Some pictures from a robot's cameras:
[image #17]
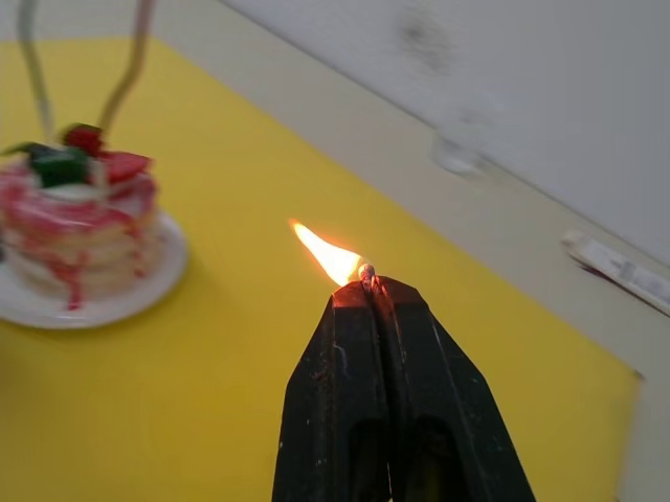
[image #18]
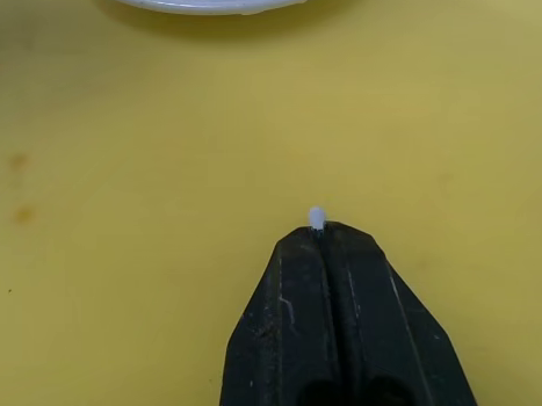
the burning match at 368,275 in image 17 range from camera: 9.9 cm
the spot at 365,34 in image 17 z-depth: 69.1 cm
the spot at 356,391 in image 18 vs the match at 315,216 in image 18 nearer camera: the spot at 356,391 in image 18
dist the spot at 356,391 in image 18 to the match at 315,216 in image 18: 5.6 cm
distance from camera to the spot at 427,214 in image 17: 44.5 cm
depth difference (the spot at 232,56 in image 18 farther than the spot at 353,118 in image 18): 2.1 cm
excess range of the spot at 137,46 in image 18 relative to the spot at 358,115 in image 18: 2.3 cm
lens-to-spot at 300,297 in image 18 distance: 7.1 cm
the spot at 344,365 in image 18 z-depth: 6.4 cm
